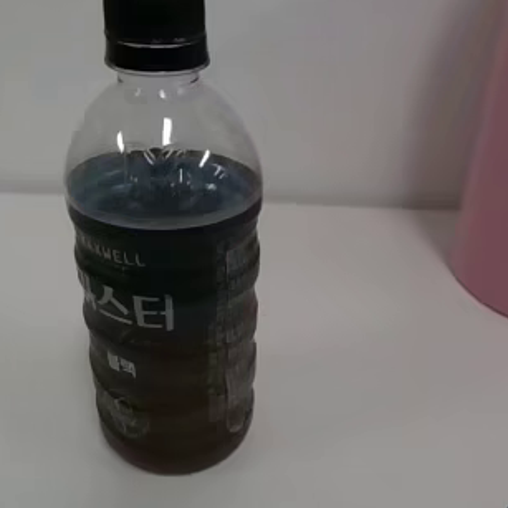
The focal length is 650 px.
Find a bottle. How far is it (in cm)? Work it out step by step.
Position in the image: (166, 235)
Endpoints: (73, 225), (257, 225)
Size in pixels = 257 - 73 = 184 px
Real size ≈ 6.2 cm
Distance = focal length * real size / size in pixels = 650 * 6.2 / 184 = 21.9 cm
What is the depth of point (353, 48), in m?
0.437
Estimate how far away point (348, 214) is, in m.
0.496
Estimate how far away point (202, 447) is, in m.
0.270
